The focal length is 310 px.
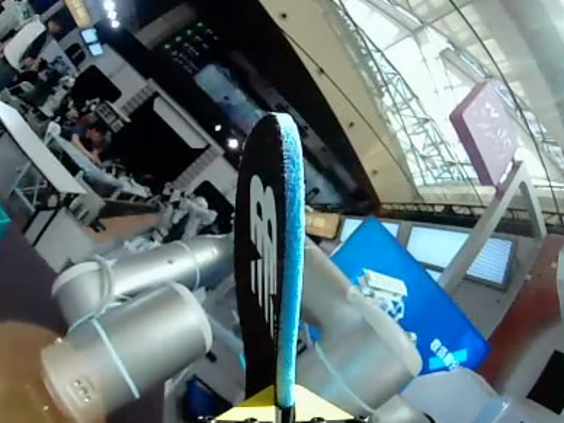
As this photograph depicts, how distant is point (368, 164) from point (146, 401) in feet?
19.73

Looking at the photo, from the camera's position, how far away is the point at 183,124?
6.06 meters

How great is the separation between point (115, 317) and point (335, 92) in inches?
243.69

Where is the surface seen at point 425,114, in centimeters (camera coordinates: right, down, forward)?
(258.4, -190.2, 507.6)

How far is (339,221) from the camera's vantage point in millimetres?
5906

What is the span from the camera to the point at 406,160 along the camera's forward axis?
5959mm

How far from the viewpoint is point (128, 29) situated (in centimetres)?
543.0

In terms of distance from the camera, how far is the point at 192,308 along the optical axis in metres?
0.30

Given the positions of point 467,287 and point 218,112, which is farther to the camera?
point 218,112

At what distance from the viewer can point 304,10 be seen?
525.5 centimetres

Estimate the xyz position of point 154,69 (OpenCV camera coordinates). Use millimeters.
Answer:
(-2691, -3186, 5760)

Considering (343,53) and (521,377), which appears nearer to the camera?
(521,377)

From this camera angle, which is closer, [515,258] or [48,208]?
[48,208]

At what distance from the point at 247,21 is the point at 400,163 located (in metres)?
4.33

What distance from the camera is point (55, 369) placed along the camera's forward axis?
198 millimetres

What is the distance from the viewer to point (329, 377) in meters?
0.31

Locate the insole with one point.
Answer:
[271, 263]

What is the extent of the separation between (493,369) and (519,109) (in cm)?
264.7
